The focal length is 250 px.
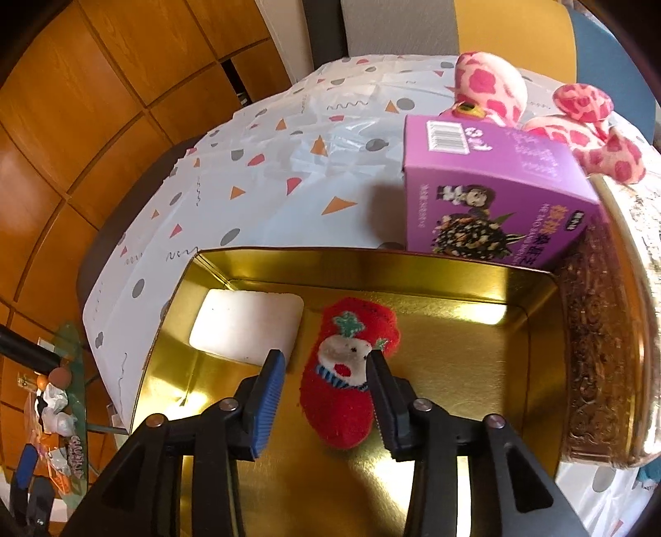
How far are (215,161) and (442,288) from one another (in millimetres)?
423

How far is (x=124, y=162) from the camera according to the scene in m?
0.549

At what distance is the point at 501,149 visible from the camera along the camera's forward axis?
0.310ft

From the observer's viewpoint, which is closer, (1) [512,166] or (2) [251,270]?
(1) [512,166]

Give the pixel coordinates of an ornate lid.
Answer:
[611, 330]

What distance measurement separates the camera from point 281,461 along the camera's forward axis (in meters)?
0.151

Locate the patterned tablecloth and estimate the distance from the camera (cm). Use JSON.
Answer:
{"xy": [288, 165], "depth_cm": 29.8}

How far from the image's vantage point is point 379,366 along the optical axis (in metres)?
0.099

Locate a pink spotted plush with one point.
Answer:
(506, 89)

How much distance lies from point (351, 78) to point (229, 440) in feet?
1.966

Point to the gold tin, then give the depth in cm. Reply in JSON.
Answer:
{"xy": [474, 351], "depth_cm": 15.0}

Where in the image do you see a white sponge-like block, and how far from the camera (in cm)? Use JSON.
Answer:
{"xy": [247, 326], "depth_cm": 18.7}

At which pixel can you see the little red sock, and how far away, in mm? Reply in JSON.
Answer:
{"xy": [345, 371], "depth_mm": 135}

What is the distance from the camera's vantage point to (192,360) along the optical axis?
0.665 ft

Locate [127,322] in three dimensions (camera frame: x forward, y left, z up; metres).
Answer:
(0.273, 0.273, -0.047)

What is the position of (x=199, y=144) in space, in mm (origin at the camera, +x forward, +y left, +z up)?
(473, 294, 338)

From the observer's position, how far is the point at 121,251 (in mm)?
379

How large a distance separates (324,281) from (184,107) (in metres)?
0.954

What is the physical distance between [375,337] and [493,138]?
13.5 cm

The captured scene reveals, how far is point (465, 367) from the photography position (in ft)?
0.485

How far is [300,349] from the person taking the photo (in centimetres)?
18.6

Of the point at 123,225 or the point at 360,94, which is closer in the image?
the point at 360,94

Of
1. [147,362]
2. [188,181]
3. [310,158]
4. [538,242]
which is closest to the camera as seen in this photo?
[538,242]
